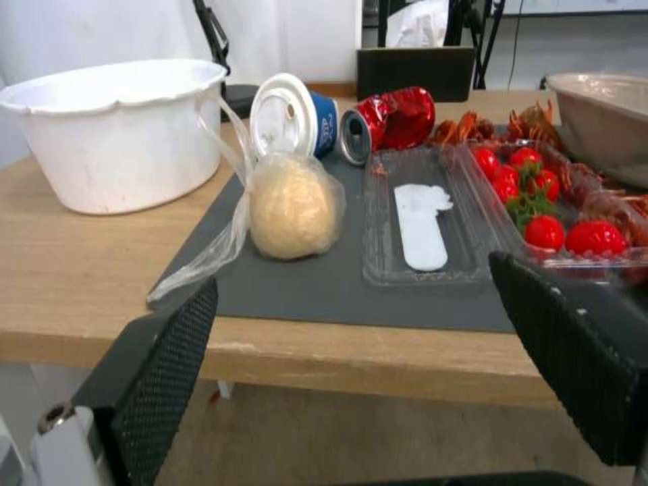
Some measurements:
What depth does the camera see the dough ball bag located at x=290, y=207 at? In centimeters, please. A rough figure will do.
~27 cm.

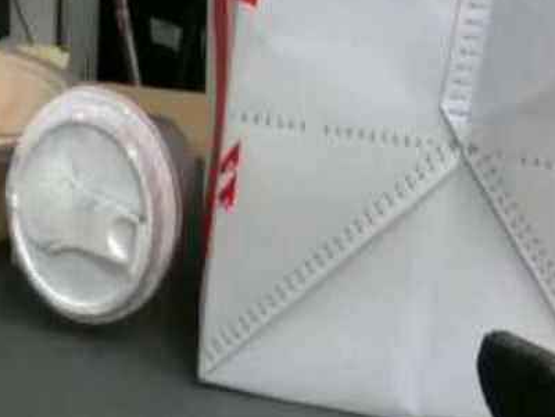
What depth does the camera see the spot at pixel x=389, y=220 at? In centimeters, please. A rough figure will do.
~30 cm.

